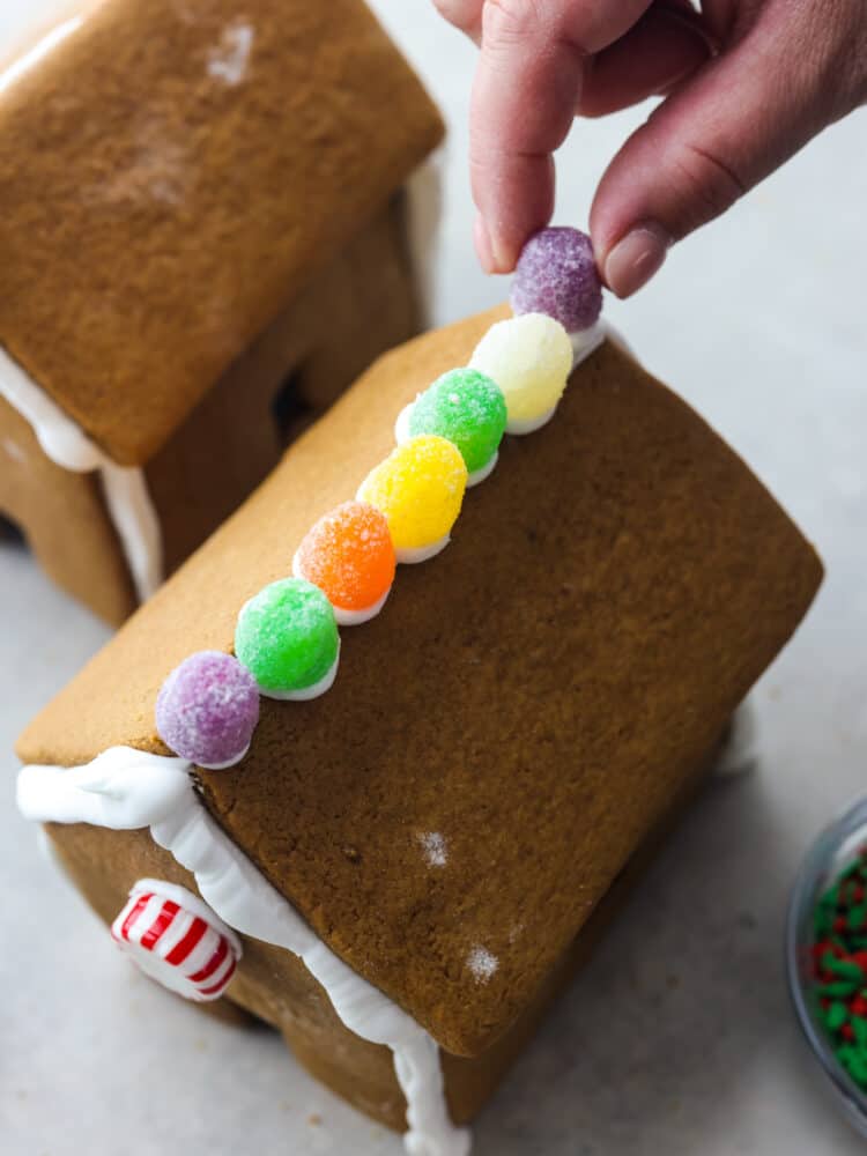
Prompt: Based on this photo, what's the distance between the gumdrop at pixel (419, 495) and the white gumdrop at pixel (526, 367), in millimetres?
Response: 31

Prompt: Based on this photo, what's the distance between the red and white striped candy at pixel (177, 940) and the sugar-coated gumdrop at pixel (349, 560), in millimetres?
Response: 67

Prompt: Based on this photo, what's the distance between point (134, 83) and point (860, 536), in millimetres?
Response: 193

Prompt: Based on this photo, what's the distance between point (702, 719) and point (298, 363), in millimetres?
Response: 135

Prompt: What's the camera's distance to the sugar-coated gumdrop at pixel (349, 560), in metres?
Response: 0.32

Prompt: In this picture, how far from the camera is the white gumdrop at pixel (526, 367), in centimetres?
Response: 34

